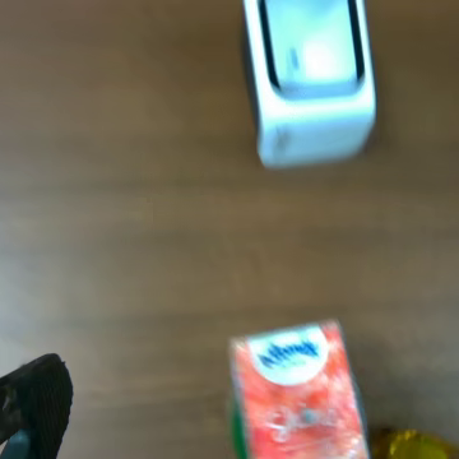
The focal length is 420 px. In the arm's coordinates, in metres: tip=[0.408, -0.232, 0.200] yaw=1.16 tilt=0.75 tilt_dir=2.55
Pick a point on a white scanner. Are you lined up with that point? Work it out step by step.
White scanner: at (309, 68)
Going straight down, the gripper lands at: (248, 363)
Error right in the picture ≈ 0.039 m
Error up in the picture ≈ 0.195 m
Picture right, in the arm's axes = (cos(yaw), sin(yaw)) = (cos(1.16), sin(1.16)) = (0.399, 0.917)
Picture up, in the arm's axes = (-sin(yaw), cos(yaw)) = (-0.917, 0.399)
Move = error right * picture right + error up * picture up = 0.039 * (0.399, 0.917) + 0.195 * (-0.917, 0.399) = (-0.163, 0.114) m
New position = tip + move = (0.408, -0.232) + (-0.163, 0.114) = (0.245, -0.118) m
Length of the move = sqrt((-0.163)^2 + 0.114^2) = 0.199 m
Lined up (within 0.02 m)? 0.199 >= 0.02, so no
